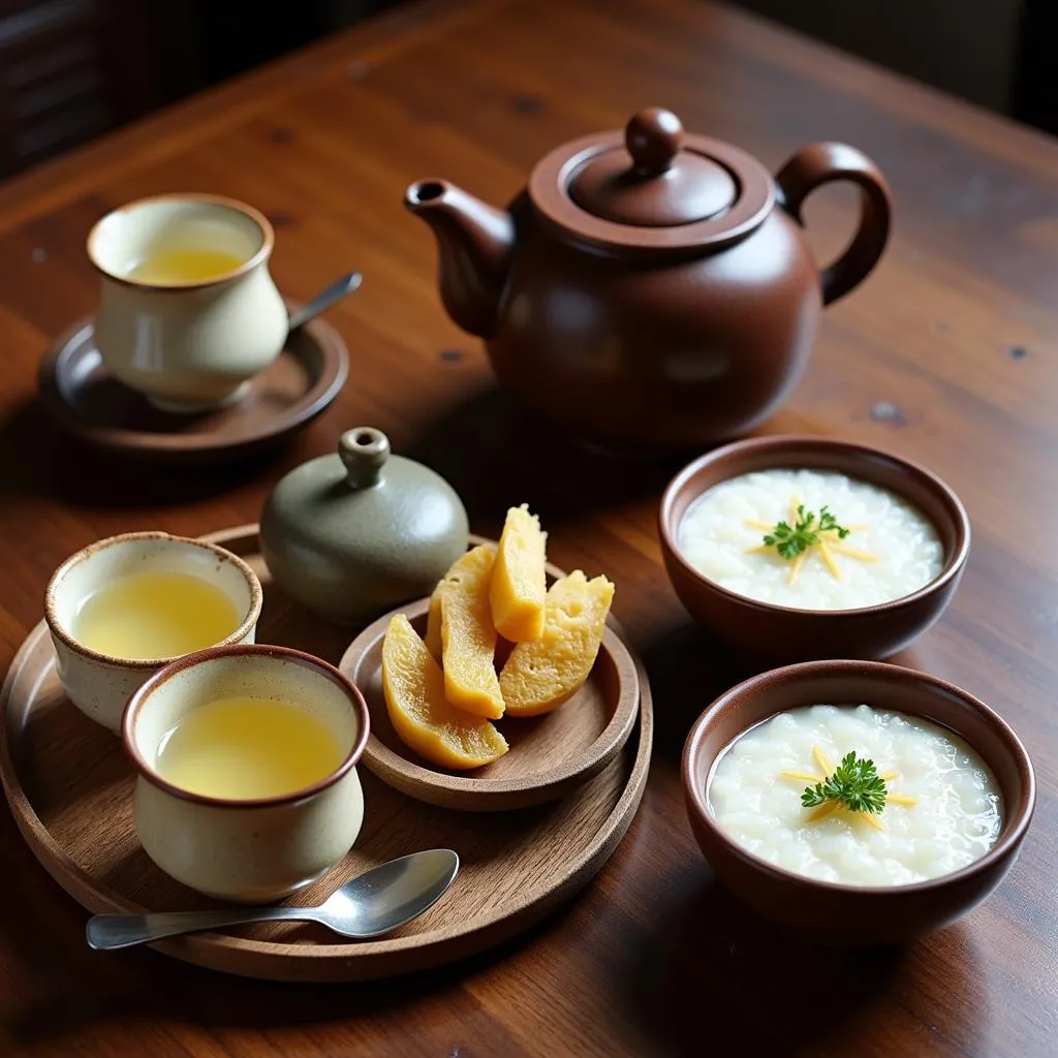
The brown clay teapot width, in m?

0.175m.

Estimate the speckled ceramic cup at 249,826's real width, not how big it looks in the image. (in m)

0.083m.

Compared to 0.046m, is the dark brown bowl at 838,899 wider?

Yes.

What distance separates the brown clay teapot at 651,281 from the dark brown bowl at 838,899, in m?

0.293m.

